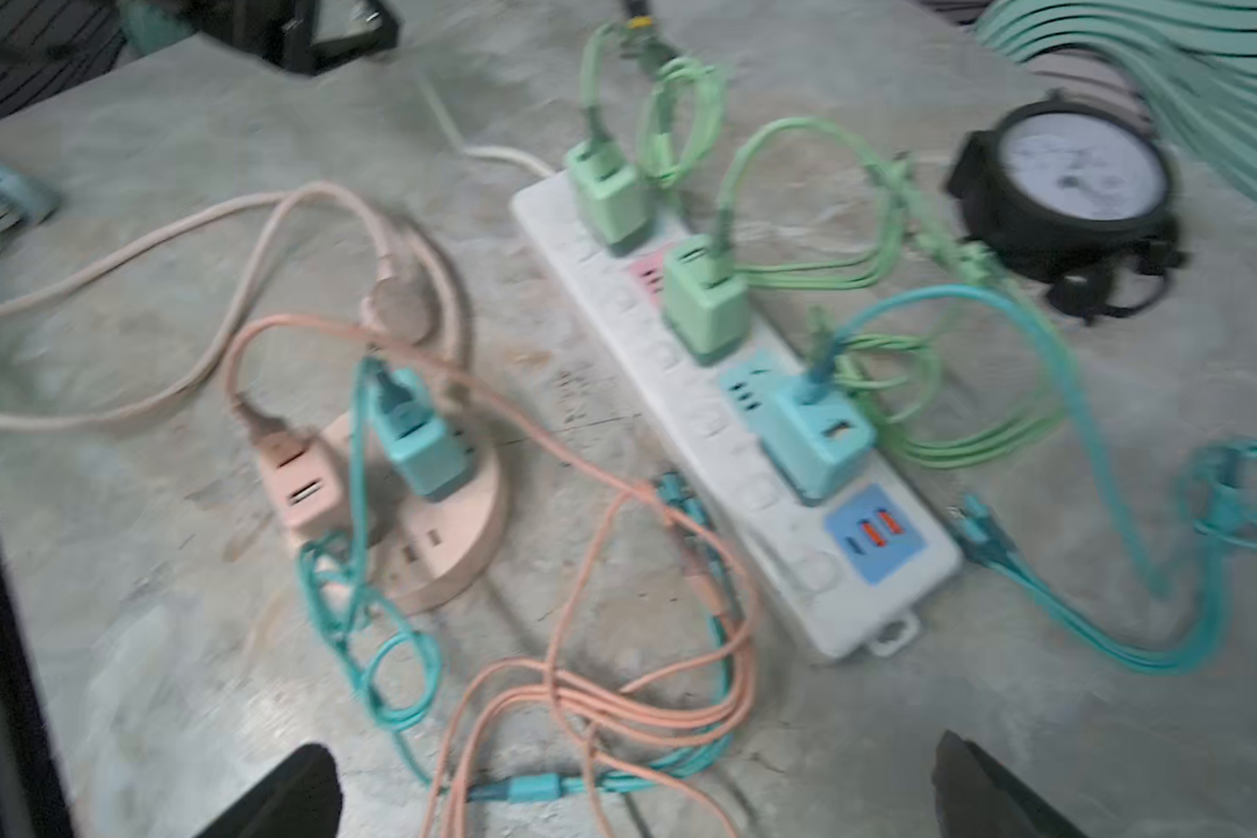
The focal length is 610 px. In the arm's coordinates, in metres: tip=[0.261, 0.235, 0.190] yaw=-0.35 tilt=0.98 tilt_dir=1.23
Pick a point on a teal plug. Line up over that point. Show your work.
Teal plug: at (418, 437)
Where the gripper would land: (628, 790)
Offset right in the image: about -0.085 m
Offset up in the image: about 0.119 m
Image right, in the arm's axes = (cos(yaw), sin(yaw)) = (cos(-0.35), sin(-0.35)) = (0.939, -0.343)
Image up, in the arm's axes = (-sin(yaw), cos(yaw)) = (0.343, 0.939)
Move = offset right * image right + offset up * image up = -0.085 * (0.939, -0.343) + 0.119 * (0.343, 0.939) = (-0.039, 0.141) m
New position = tip + move = (0.261, 0.235) + (-0.039, 0.141) = (0.222, 0.376) m
Distance to move = sqrt((-0.039)^2 + 0.141^2) = 0.146 m
Lined up before the move (within 0.02 m)? 0.146 >= 0.02, so no
